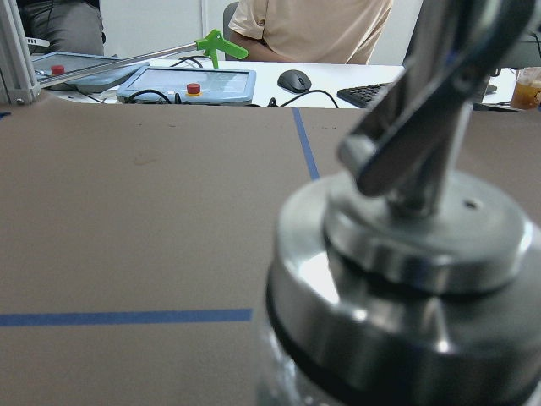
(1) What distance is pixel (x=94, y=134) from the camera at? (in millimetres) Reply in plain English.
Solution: Maybe 489mm.
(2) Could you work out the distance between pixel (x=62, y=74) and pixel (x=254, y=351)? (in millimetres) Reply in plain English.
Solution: That's roughly 850mm.
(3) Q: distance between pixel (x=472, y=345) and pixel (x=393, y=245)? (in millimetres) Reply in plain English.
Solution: About 47mm apart.
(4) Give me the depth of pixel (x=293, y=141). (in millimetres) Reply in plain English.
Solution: Depth: 497mm.
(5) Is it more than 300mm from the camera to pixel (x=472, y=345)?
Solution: no
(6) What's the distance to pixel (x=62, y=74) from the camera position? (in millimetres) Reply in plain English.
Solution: Its depth is about 858mm.
